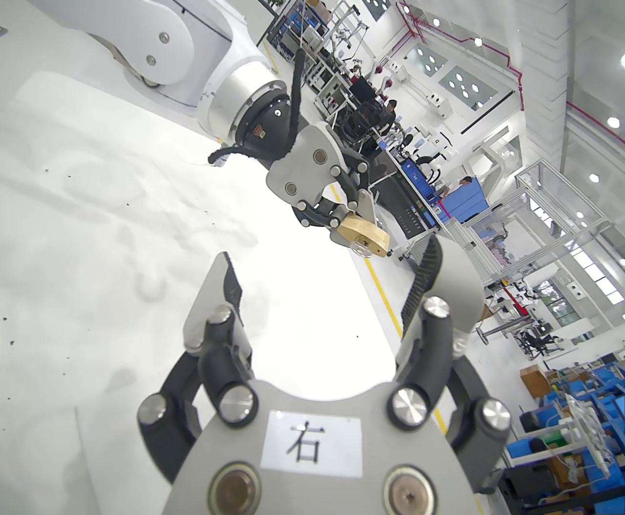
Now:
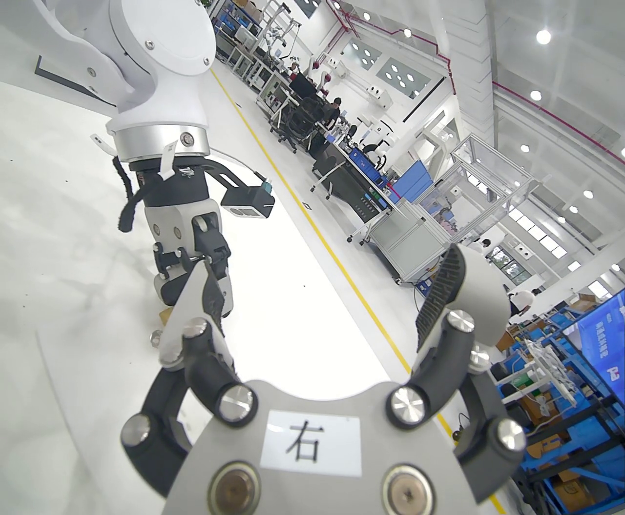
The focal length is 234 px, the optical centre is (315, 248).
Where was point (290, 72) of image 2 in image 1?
[351, 74]
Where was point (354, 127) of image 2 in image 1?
[410, 136]
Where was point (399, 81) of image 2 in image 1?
[462, 91]
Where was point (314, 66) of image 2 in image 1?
[377, 71]
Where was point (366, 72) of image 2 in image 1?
[428, 79]
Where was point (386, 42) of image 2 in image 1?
[454, 49]
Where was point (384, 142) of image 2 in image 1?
[440, 155]
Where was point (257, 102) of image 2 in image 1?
[315, 102]
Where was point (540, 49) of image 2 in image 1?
[622, 72]
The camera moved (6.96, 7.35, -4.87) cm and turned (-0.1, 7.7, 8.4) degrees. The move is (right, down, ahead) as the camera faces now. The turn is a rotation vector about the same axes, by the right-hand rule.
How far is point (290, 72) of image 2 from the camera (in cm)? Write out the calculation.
Same point in image 1: (351, 74)
Lens distortion: too large to triangulate
Depth by eye: about 540.6 cm
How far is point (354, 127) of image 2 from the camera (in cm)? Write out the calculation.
Same point in image 1: (410, 136)
Lens distortion: small
With the camera's turn undone = (410, 136) rotated by (0.1, -7.7, -8.4) degrees = (359, 130)
Shift in x = 359 - 354 = 5 px, too small to triangulate
Depth by eye: about 436.7 cm
